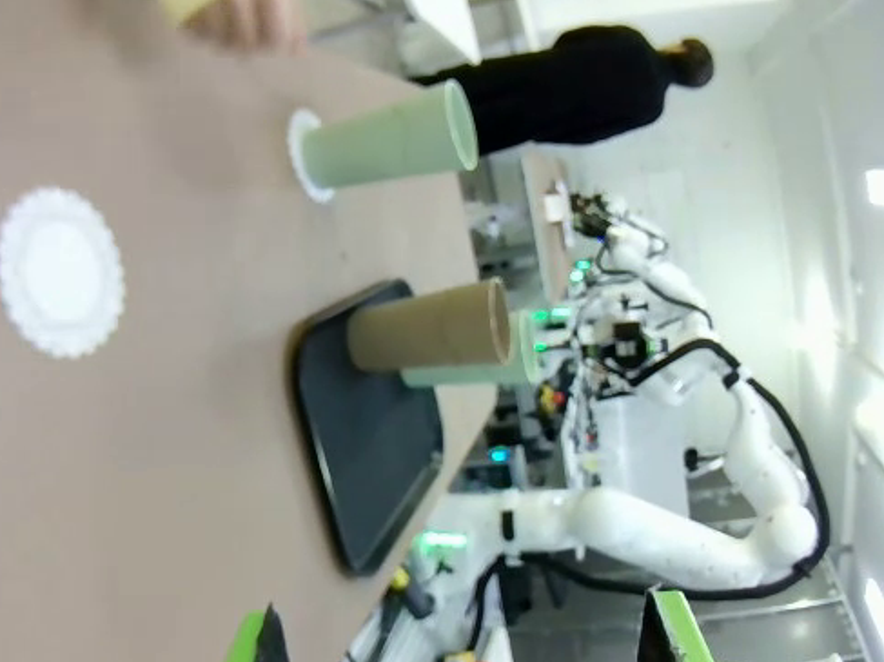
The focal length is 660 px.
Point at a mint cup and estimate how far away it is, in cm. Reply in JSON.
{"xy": [427, 133], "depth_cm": 58.0}
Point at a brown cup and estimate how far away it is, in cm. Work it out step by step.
Position in the image: (451, 327)
Opposite edges: (349, 331), (509, 321)
Size in the image = √((509 - 349)² + (331 - 321)²) = 160 px
Actual size ≈ 16.6 cm
Depth = focal length × actual size / size in the image = 660 × 16.6 / 160 = 68.5 cm
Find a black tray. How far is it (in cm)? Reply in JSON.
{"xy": [374, 436], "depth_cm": 72.7}
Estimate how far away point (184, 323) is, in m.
0.447
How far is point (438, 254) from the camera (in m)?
1.039
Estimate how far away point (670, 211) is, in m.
5.084
